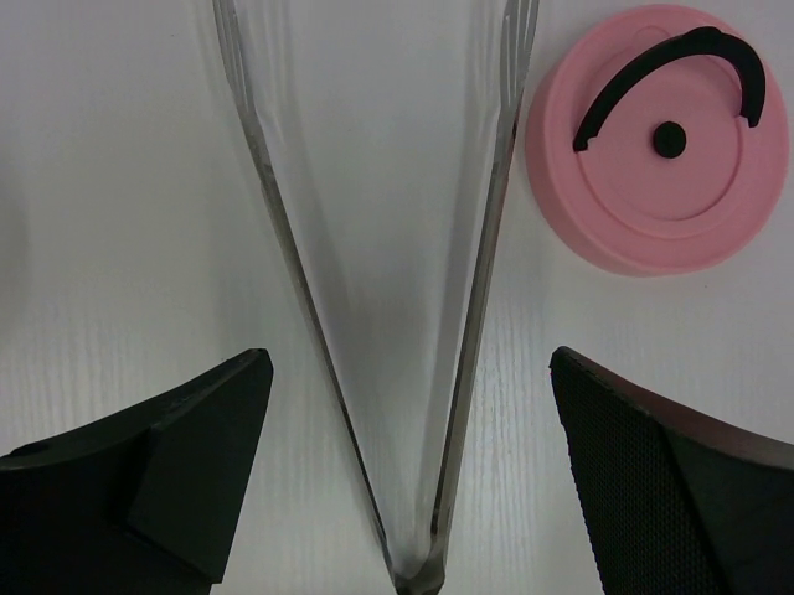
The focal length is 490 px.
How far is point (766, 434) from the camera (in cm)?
24.5
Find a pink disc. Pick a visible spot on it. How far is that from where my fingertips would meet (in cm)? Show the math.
Where the fingertips would meet: pixel (406, 360), depth ≈ 14.9 cm
Pink disc: pixel (665, 185), depth ≈ 21.8 cm
Forward = object depth − fingertip depth = 21.8 − 14.9 = 6.9 cm
Right of the fingertips ≈ 11.8 cm
Down from the fingertips ≈ -7.0 cm
Straight-line distance = √(forward² + right² + down²) = √(6.9² + 11.8² + (-7.0)²) = 15.4 cm
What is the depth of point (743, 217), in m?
0.224
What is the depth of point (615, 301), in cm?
23.5
